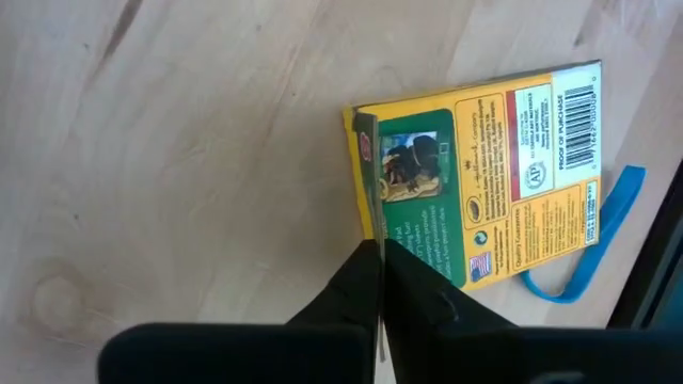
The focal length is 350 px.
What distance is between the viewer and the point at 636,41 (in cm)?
14.2

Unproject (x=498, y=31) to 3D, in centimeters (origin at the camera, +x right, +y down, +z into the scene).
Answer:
(5.4, -5.7, 12.0)

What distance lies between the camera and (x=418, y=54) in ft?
0.368

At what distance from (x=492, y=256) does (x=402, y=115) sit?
0.197 feet

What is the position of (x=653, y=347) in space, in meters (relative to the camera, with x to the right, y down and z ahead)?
(0.031, 0.015, 0.035)

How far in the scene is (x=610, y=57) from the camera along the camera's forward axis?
13.9 cm

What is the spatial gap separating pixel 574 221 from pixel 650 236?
77 mm

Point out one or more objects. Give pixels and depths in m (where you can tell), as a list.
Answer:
- blue rubber band (606, 234)
- yellow-green crayon box (480, 171): 0.112 m

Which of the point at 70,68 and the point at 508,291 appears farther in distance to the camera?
the point at 508,291

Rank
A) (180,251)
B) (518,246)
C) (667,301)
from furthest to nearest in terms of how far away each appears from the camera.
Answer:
1. (667,301)
2. (518,246)
3. (180,251)

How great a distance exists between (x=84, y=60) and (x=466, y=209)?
0.375 ft

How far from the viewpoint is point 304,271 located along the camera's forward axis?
11.2cm

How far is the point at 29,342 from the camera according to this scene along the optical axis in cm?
9.1

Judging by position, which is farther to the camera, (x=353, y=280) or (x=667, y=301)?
(x=667, y=301)

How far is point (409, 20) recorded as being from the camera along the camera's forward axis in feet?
0.358

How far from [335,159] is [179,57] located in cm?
5.1

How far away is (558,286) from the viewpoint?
153mm

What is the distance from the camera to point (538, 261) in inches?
5.08
